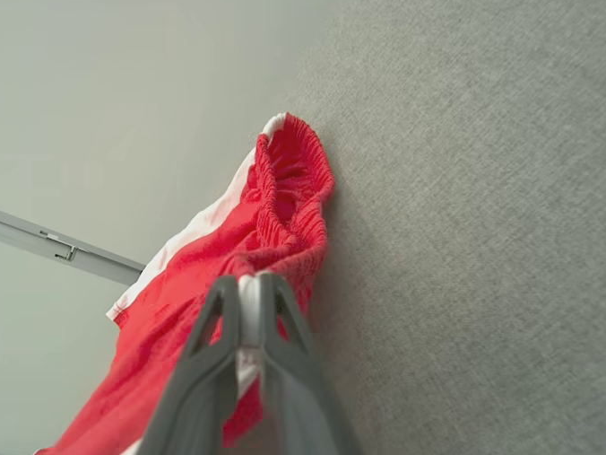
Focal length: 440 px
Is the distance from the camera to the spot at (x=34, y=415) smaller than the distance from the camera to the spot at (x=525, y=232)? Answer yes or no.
no
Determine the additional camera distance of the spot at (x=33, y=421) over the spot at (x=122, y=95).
44.1 cm
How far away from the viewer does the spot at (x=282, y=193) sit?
24.4 cm
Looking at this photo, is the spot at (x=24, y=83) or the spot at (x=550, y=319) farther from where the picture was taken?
the spot at (x=24, y=83)
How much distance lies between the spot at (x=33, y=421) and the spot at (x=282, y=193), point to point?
125.1 cm
